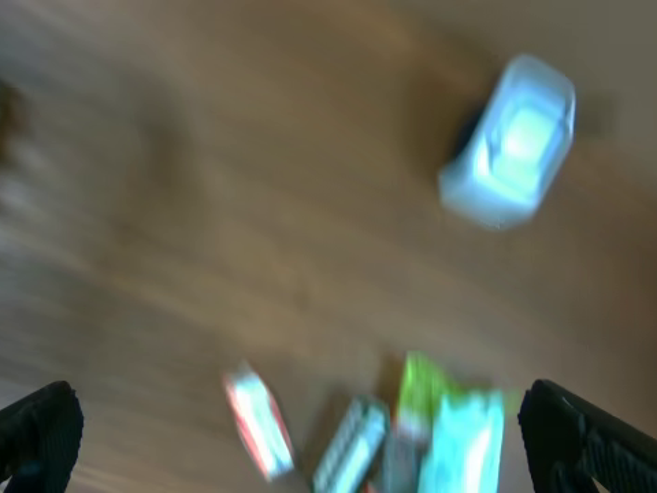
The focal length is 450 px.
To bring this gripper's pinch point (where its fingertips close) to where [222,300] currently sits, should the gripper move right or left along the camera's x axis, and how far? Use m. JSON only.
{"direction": "left", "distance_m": 0.087}

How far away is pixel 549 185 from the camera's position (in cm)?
53.9

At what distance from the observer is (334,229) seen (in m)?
0.432

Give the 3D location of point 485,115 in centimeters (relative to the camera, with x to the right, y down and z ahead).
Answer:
(14.6, -12.2, 42.4)

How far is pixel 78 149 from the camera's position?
1.162 feet

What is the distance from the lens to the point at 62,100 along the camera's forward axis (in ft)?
1.158

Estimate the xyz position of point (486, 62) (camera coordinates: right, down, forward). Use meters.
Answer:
(0.181, -0.211, 0.519)

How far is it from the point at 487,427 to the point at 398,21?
1.371 ft

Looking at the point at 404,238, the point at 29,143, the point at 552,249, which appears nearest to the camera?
the point at 29,143

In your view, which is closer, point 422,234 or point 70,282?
point 70,282

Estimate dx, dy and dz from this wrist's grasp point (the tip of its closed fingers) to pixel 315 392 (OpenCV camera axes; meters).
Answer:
(-0.006, 0.101, 0.315)

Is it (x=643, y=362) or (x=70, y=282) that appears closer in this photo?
(x=70, y=282)

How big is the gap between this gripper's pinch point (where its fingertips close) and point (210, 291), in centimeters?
30.4

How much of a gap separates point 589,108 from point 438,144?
0.206 m

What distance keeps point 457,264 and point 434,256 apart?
30 millimetres

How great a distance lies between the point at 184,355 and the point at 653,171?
24.86 inches

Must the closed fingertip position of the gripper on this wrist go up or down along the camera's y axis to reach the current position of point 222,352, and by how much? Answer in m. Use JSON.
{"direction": "down", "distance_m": 0.058}

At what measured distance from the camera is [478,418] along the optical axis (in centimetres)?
40.5

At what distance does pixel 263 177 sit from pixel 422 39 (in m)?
0.242

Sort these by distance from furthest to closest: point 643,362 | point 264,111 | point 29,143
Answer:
1. point 643,362
2. point 264,111
3. point 29,143

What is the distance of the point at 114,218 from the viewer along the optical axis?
360mm

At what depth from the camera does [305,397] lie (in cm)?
40.6

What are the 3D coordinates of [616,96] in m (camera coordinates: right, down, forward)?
(0.319, -0.166, 0.508)

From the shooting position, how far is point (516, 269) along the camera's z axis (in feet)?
1.672

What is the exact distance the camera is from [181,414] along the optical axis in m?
0.365

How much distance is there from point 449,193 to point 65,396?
44.4 centimetres

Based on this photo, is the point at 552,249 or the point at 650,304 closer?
the point at 552,249
